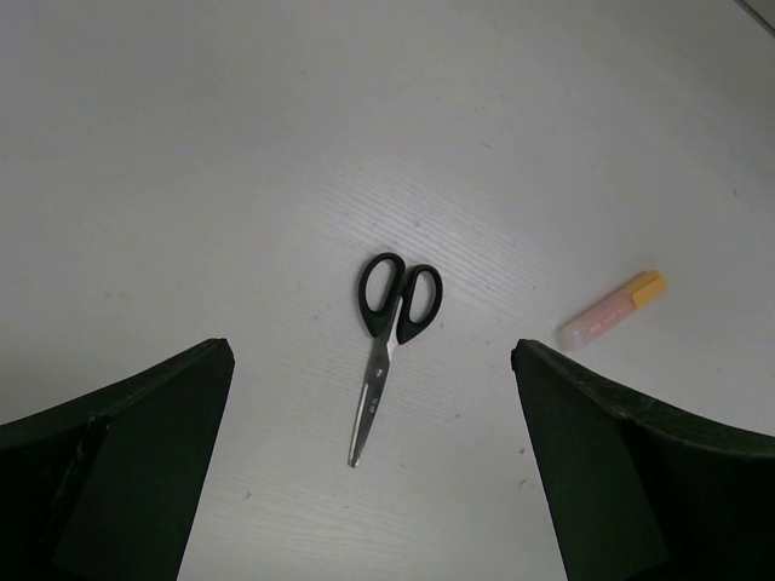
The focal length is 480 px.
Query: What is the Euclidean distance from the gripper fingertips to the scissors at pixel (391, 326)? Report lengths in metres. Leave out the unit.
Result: 0.198
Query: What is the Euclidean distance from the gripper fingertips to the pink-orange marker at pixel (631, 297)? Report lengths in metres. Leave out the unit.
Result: 0.343
